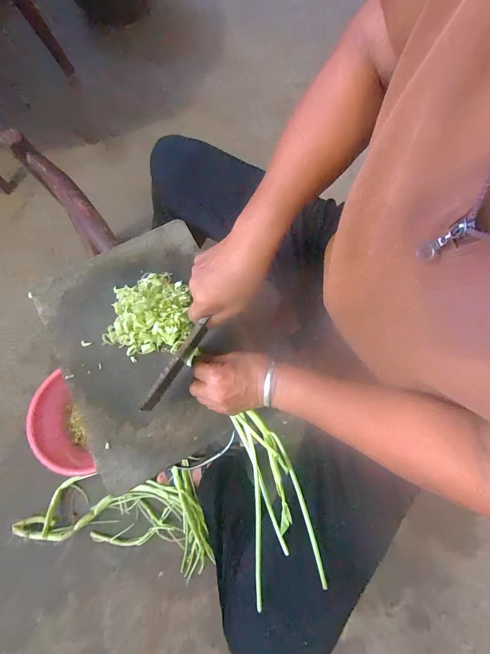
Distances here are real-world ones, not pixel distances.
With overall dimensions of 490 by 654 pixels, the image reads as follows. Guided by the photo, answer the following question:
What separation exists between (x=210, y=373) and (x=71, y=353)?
23.8cm

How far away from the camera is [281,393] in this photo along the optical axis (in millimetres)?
323

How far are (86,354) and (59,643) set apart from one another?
706 millimetres

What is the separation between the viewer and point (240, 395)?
0.33 m

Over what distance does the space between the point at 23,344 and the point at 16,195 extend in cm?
54.1

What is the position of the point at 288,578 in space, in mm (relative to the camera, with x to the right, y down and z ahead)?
(52, 302, 324)

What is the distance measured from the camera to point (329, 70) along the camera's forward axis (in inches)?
10.37

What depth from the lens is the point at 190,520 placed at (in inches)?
25.15

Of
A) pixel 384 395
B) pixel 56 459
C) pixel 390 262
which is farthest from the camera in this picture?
pixel 56 459

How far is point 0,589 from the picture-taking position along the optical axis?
628 millimetres

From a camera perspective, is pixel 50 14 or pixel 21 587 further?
pixel 50 14

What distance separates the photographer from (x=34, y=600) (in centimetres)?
63.9

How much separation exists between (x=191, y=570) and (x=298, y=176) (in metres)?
0.85

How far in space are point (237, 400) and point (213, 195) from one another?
37.0 centimetres

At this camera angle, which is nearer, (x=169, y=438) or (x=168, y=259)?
(x=169, y=438)

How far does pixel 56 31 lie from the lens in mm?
1119

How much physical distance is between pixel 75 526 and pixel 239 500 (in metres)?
0.46

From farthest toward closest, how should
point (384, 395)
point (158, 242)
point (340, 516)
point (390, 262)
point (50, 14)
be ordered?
point (50, 14) → point (158, 242) → point (340, 516) → point (384, 395) → point (390, 262)

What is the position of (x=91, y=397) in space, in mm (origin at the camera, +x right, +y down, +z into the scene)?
(-227, 103, 398)

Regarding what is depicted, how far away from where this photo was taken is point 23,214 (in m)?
0.91

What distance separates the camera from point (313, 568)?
33.1cm

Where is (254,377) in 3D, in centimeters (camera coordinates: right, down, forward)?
(1.2, 6.3, 33.6)

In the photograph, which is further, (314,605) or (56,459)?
(56,459)
